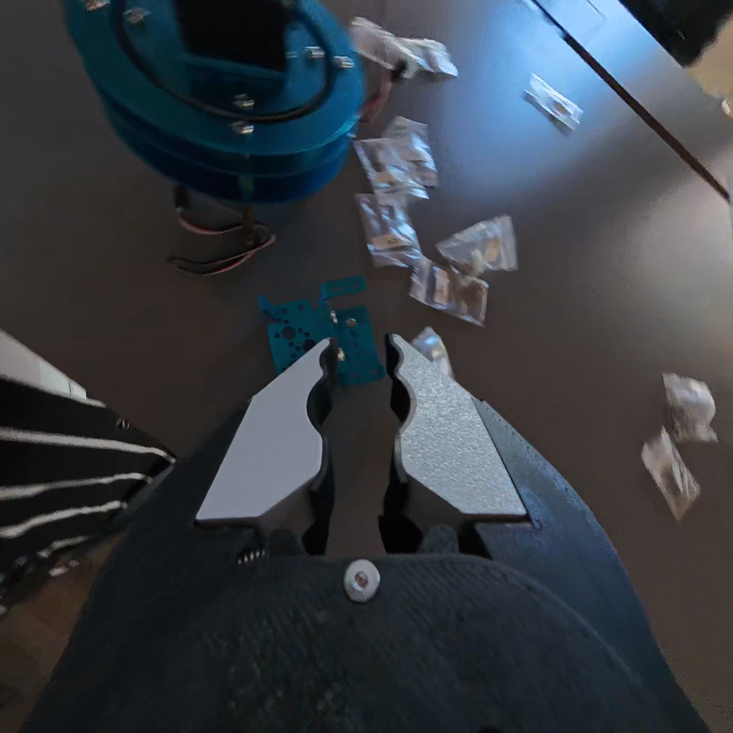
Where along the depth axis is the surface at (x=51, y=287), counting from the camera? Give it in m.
0.162 meters
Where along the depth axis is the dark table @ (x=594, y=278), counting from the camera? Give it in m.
0.284 meters
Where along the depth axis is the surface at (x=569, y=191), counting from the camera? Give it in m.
0.302 meters
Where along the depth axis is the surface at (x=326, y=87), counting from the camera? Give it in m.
0.145 meters
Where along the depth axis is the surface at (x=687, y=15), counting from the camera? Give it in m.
1.183 meters
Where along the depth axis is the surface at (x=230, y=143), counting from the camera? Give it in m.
0.125 meters
